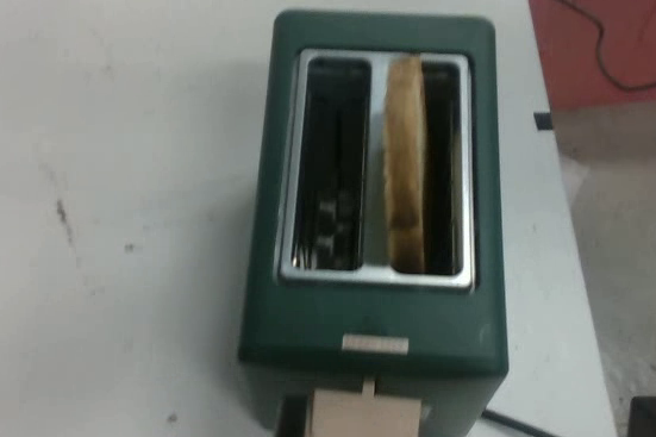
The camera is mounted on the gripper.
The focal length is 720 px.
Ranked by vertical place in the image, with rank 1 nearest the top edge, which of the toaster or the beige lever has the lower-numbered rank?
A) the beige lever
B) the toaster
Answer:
B
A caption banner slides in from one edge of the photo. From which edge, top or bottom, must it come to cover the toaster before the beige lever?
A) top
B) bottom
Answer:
A
